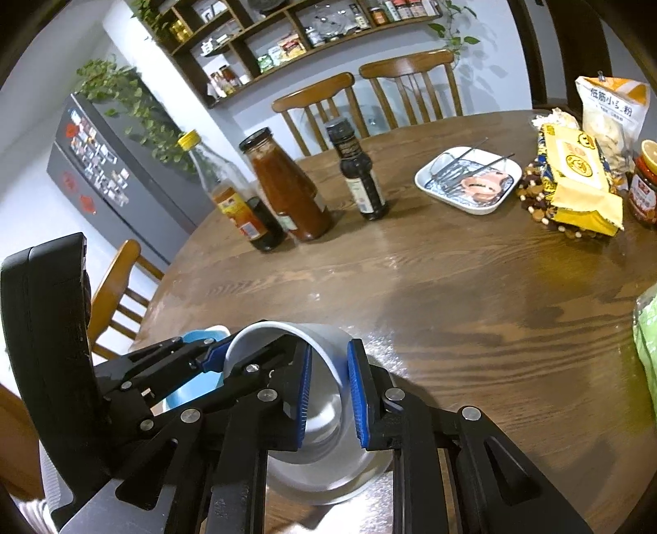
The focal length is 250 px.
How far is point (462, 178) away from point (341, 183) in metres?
0.239

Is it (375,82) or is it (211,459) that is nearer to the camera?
(211,459)

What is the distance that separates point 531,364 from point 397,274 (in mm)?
183

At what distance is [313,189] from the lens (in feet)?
1.150

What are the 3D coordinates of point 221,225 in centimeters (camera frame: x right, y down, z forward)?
(-27.6, -14.7, 61.7)

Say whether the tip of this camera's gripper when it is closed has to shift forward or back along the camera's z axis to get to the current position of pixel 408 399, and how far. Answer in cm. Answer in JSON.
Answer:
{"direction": "back", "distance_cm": 5.4}

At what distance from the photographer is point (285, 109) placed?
1033 millimetres

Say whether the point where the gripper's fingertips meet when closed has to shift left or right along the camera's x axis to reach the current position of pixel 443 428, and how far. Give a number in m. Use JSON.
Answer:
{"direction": "right", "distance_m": 0.037}

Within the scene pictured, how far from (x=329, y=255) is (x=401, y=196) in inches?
5.95

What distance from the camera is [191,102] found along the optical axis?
97.8cm

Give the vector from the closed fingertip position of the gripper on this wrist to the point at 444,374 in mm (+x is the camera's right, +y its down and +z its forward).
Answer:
(108, 49, 74)

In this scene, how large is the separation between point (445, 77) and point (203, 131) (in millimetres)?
1342

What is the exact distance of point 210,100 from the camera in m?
1.029

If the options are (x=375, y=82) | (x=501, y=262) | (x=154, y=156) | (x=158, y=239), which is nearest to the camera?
(x=501, y=262)

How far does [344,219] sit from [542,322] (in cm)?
31.6

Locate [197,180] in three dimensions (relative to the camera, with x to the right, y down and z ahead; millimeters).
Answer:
(-772, -604, 1291)

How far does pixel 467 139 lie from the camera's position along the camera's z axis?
1.289 ft

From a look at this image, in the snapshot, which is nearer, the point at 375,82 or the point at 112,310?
the point at 112,310

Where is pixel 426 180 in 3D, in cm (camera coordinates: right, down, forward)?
(15.7, -15.6, 35.0)

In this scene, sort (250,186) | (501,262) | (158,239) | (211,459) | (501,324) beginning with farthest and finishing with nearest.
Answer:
(158,239), (250,186), (501,262), (501,324), (211,459)

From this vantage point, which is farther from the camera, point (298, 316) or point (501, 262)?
point (298, 316)

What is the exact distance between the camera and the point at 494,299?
0.218 m

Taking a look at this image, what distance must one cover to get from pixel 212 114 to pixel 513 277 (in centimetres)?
150.6

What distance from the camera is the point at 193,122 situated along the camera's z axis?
108.8cm

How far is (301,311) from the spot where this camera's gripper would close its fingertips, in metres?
0.196

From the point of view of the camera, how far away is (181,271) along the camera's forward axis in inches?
22.76

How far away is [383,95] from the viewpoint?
882mm
